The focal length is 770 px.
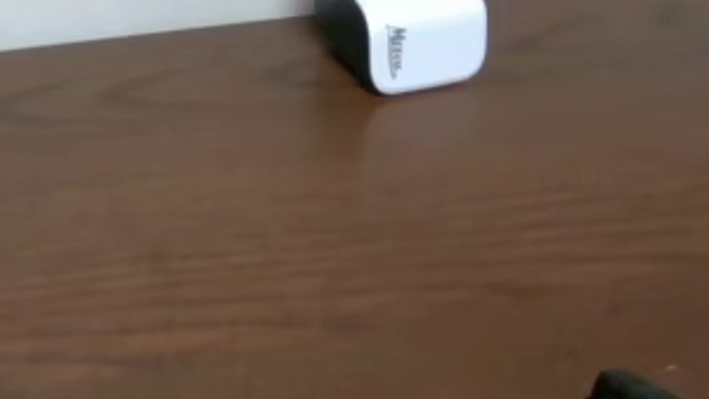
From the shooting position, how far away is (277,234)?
15.37 inches

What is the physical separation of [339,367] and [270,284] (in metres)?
0.056

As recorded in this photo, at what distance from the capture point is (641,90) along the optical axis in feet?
1.802

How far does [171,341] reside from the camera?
0.325m

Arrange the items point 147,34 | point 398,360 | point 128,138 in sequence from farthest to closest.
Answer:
point 147,34, point 128,138, point 398,360

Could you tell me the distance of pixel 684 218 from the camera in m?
0.434

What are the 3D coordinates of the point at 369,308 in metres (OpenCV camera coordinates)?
(0.005, 0.048, 0.355)

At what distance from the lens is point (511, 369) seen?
0.335 metres

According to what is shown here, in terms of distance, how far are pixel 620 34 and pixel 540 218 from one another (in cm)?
26.9

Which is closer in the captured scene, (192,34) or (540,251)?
(540,251)

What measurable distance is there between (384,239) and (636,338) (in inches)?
4.60

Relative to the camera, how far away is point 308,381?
31.7 cm

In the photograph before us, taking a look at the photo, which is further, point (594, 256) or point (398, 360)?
point (594, 256)

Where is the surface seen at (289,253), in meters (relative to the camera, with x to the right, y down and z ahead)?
(-0.033, 0.026, 0.379)

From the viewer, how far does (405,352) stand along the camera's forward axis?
13.25 inches

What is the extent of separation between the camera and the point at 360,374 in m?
0.324

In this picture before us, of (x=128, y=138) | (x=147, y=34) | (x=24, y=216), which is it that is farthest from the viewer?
(x=147, y=34)

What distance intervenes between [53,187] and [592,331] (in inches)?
10.88

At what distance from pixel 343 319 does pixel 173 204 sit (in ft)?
0.384

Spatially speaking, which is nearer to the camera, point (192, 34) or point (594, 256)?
point (594, 256)

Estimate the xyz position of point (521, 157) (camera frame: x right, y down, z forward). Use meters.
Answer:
(0.093, -0.026, 0.468)

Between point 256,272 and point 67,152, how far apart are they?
15.4 centimetres

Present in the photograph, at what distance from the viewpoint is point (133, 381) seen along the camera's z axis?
0.305m
